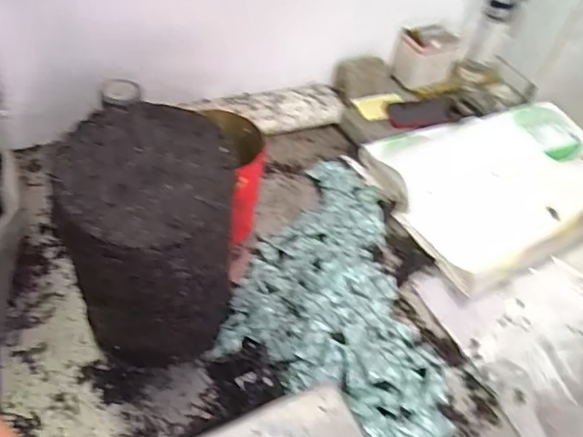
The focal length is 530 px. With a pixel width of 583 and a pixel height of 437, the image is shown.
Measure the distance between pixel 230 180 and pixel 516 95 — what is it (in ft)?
2.886

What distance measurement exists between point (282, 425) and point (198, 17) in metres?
0.757

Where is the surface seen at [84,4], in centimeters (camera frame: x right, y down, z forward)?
(-40.1, -41.3, 100.2)

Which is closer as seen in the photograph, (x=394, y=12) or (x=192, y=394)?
(x=192, y=394)

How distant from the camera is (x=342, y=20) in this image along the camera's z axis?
3.489 ft

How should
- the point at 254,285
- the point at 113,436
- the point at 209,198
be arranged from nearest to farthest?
1. the point at 209,198
2. the point at 113,436
3. the point at 254,285

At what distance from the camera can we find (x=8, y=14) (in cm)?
104.6

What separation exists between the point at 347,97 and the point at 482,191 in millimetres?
349

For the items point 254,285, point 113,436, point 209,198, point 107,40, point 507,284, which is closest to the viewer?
point 209,198

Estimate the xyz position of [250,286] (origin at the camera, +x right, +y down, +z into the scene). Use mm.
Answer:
(-66, 109, 843)

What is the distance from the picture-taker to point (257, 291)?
0.832m

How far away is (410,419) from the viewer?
2.404ft

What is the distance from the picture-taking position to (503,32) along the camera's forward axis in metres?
1.168

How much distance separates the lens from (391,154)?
1.039 m

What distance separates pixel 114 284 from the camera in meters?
0.596

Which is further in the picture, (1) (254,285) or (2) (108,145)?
(1) (254,285)

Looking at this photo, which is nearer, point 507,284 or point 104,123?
point 104,123

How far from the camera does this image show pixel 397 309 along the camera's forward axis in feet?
2.798

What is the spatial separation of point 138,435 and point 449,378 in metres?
0.449

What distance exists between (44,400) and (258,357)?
0.291 meters

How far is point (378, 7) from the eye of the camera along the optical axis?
1081 millimetres

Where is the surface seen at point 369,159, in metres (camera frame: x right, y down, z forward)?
(0.153, -0.118, 1.051)

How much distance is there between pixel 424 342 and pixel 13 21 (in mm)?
1003
